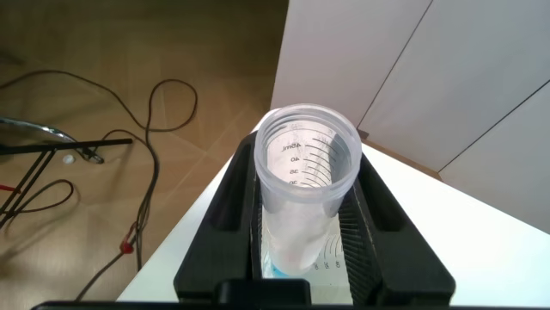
camera-to-spot at (45, 170) distance - 1.04 m.
Euclidean the spot at (227, 91)–the spot at (45, 170) - 0.83 m.
farther object (the spot at (411, 158) | the spot at (239, 77)) - The spot at (239, 77).
the spot at (135, 83) depth estimate - 1.38 m.
distance from camera to the spot at (227, 91) - 1.42 m.
